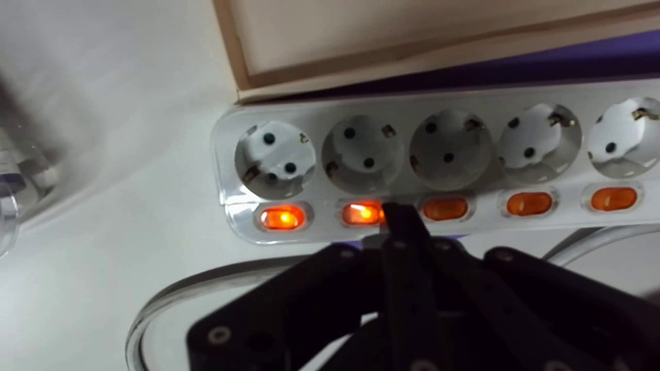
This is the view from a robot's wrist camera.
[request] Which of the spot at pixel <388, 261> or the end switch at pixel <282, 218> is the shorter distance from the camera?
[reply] the spot at pixel <388, 261>
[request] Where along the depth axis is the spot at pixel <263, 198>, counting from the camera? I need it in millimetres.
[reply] 190 mm
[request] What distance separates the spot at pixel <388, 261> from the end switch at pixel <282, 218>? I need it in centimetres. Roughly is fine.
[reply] 9 cm
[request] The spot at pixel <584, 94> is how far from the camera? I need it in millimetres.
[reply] 171 mm
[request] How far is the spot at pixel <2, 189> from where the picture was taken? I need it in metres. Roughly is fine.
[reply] 0.20 m
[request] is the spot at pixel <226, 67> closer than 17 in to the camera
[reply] yes
